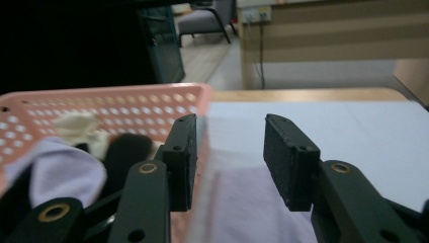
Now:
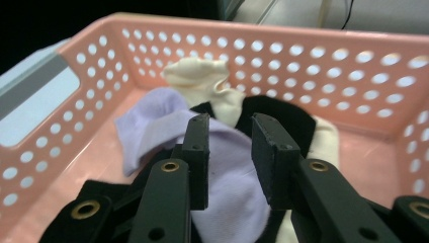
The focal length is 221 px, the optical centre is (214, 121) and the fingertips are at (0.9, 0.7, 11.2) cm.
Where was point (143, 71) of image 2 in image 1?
[43, 130]
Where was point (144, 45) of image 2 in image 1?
[40, 110]
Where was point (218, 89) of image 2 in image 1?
[90, 132]
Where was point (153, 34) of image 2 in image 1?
[45, 102]
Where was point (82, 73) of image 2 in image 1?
out of view
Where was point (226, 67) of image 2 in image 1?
[96, 117]
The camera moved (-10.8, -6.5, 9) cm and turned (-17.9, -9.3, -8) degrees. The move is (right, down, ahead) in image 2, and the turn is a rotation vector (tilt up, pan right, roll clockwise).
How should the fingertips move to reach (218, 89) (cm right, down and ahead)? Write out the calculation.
Same point in image 1: (90, 132)
Lens distortion: small
Without the rotation = (90, 132) rotated by (17.9, 9.3, 8) degrees = (134, 49)
Disparity in x = 134 - 218 = -84 px
Pixels from centre = 134 - 214 = -80 px
Depth = (focal length × move right - pixels from centre × move ahead) / disparity = (221 × (-10.8) - (-80) × 9) / (-84) = (-2386.8 - (-720)) / (-84) = -1666.8 / (-84) = 19.8 cm
Right of the camera = (x - centre x) × depth / focal length = (218 - 214) × 19.8 / 221 = 0.4 cm
Down from the camera = (y - centre y) × depth / focal length = (89 - 121) × 19.8 / 221 = -2.9 cm
Offset = (right, down, depth) - fingertips = (0.4, -2.9, 19.8) - (0.9, 0.7, 11.2) = (-0.5, -3.6, 8.6) cm
Would the fingertips close on that exact spot? no
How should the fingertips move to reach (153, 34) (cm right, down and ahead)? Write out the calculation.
Same point in image 1: (45, 102)
Lens distortion: small
Without the rotation = (45, 102) rotated by (17.9, 9.3, 8) degrees = (93, 13)
Disparity in x = 93 - 153 = -60 px
Pixels from centre = 93 - 214 = -121 px
Depth = (focal length × move right - pixels from centre × move ahead) / disparity = (221 × (-10.8) - (-121) × 9) / (-60) = (-2386.8 - (-1089)) / (-60) = -1297.8 / (-60) = 21.6 cm
Right of the camera = (x - centre x) × depth / focal length = (153 - 214) × 21.6 / 221 = -6.0 cm
Down from the camera = (y - centre y) × depth / focal length = (34 - 121) × 21.6 / 221 = -8.5 cm
Offset = (right, down, depth) - fingertips = (-6.0, -8.5, 21.6) - (0.9, 0.7, 11.2) = (-6.9, -9.2, 10.4) cm
Would the fingertips close on that exact spot? no
